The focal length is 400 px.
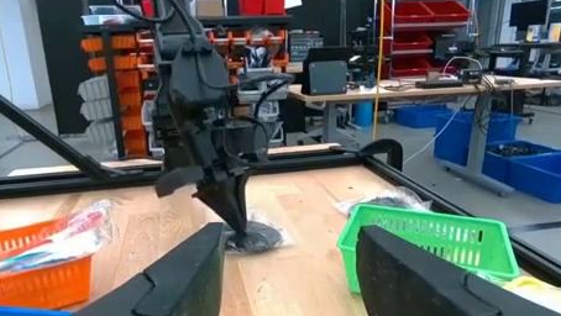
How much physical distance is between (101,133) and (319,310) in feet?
8.937

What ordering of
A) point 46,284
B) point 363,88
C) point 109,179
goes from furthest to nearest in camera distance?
point 363,88 → point 109,179 → point 46,284

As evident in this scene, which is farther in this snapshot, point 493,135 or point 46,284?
point 493,135

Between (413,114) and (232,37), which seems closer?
(232,37)

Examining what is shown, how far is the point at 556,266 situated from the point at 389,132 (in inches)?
151.70

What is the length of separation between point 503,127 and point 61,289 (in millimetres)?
3797

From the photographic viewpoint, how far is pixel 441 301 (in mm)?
68

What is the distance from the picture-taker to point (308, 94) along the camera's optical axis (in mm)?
2463

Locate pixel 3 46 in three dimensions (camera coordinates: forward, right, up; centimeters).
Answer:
(420.1, -305.5, 123.7)

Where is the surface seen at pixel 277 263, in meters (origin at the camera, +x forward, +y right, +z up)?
(0.464, -0.004, -0.122)

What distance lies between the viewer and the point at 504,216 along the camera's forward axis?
2.541 metres

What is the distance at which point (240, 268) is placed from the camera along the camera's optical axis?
0.451 meters

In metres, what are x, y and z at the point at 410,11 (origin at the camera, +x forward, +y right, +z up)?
(3.890, 1.207, 1.364)

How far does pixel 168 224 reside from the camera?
22.18 inches

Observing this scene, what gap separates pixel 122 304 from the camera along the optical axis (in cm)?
6.1

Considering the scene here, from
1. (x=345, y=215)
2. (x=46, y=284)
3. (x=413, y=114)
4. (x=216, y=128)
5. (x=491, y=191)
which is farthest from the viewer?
(x=413, y=114)

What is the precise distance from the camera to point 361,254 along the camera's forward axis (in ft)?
0.337

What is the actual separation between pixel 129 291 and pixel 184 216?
1.783 ft

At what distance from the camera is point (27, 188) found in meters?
0.677

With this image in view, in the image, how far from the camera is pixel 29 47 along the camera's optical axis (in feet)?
13.952

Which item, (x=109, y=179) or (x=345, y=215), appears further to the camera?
(x=109, y=179)

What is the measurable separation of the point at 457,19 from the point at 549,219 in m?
2.119

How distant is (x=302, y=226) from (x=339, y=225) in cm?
5.1
